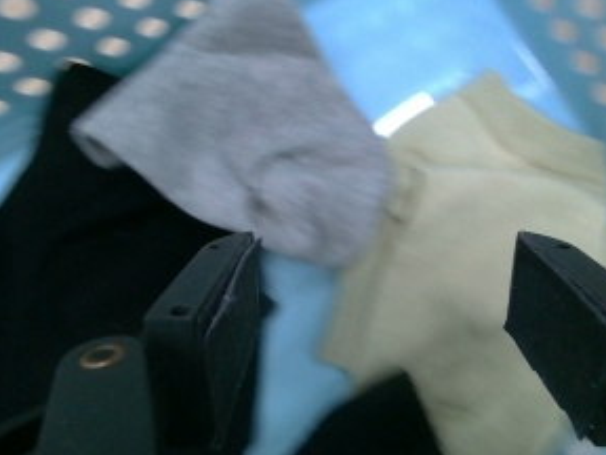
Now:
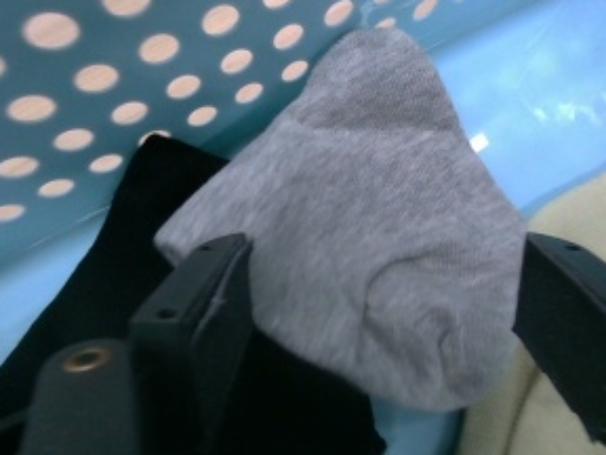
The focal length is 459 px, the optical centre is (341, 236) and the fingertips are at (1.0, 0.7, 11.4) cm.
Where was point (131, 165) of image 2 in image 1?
[57, 89]
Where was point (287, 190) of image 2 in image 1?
[185, 100]
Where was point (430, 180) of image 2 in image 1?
[298, 95]
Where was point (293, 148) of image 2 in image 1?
[189, 70]
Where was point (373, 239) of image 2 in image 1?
[258, 138]
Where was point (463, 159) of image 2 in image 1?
[326, 81]
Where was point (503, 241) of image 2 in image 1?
[360, 140]
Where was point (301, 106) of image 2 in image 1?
[191, 34]
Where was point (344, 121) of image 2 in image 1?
[226, 47]
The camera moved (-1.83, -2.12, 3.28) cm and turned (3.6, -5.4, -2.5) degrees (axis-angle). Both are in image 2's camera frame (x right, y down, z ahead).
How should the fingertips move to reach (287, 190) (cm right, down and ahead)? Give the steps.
In image 1: (185, 100)
Lens distortion: small
Without the rotation = (185, 100) rotated by (-3.6, 5.4, 2.5) degrees = (239, 129)
Parallax in y = 129 - 190 = -61 px
Pixels from centre = 129 - 236 = -107 px
Depth = (focal length * move down - pixels from centre * move ahead) / parallax = (459 * (-2.12) - (-107) * 3.28) / (-61) = (-973.08 - (-350.96)) / (-61) = -622.12 / (-61) = 10.2 cm
Right of the camera = (x - centre x) * depth / focal length = (287 - 341) * 10.2 / 459 = -1.2 cm
Down from the camera = (y - centre y) * depth / focal length = (190 - 236) * 10.2 / 459 = -1.0 cm
Offset = (right, down, depth) - fingertips = (-1.2, -1.0, 10.2) - (1.0, 0.7, 11.4) = (-2.2, -1.7, -1.2) cm
Is that point where the fingertips would close? no
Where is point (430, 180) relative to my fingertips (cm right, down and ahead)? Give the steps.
In image 1: (298, 95)
Lens distortion: small
Without the rotation = (298, 95) rotated by (-3.6, 5.4, 2.5) degrees = (347, 126)
Parallax in x = 347 - 430 = -83 px
Pixels from centre = 347 - 341 = 6 px
Depth = (focal length * move right - pixels from centre * move ahead) / parallax = (459 * (-1.83) - 6 * 3.28) / (-83) = (-839.97 - 19.68) / (-83) = -859.65 / (-83) = 10.4 cm
Right of the camera = (x - centre x) * depth / focal length = (430 - 341) * 10.4 / 459 = 2.0 cm
Down from the camera = (y - centre y) * depth / focal length = (180 - 236) * 10.4 / 459 = -1.3 cm
Offset = (right, down, depth) - fingertips = (2.0, -1.3, 10.4) - (1.0, 0.7, 11.4) = (1.0, -2.0, -1.0) cm
Is that point where the fingertips would close? no
